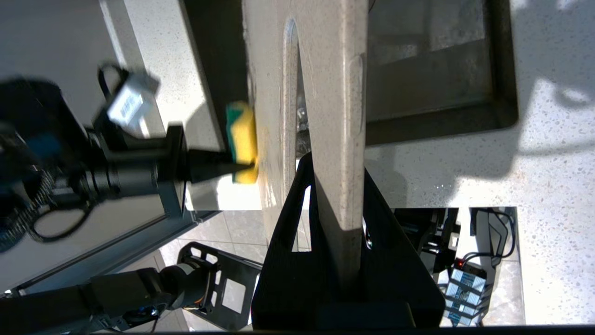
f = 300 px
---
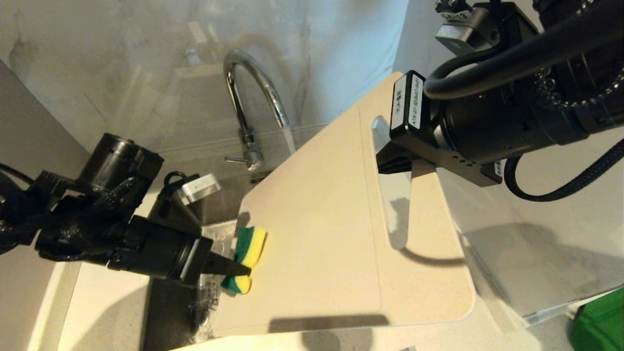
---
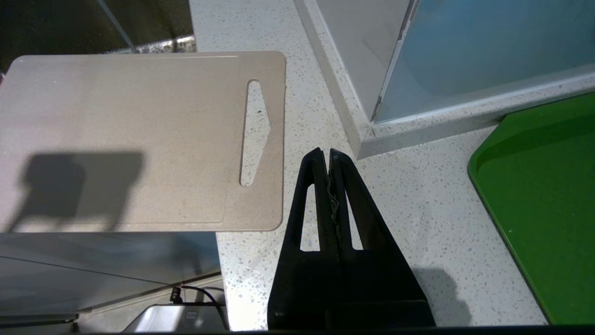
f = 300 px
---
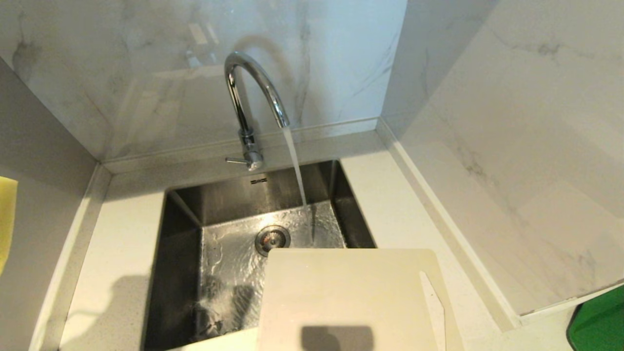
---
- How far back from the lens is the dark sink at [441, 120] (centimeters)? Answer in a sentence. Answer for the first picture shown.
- The dark sink at [441, 120] sits about 49.2 cm away.
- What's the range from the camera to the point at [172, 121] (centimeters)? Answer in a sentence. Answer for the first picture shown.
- That's 67.9 cm.
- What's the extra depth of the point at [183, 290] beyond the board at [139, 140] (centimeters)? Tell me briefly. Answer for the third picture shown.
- Estimated 69.8 cm.
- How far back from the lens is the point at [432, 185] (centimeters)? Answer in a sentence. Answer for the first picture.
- Its depth is about 42.5 cm.
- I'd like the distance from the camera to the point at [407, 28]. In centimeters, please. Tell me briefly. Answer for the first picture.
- Roughly 56.8 cm from the viewpoint.
